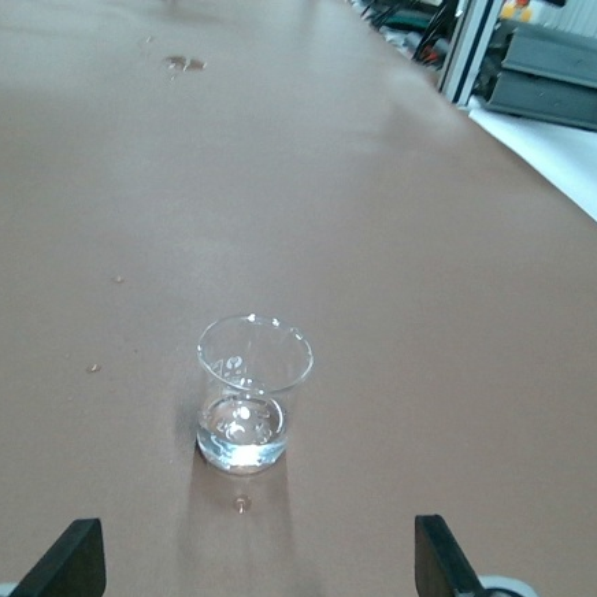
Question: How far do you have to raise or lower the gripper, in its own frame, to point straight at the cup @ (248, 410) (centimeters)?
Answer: 0.9 cm up

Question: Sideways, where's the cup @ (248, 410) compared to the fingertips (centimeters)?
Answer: 1.2 cm left

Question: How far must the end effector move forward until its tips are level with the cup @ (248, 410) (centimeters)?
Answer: approximately 10.1 cm

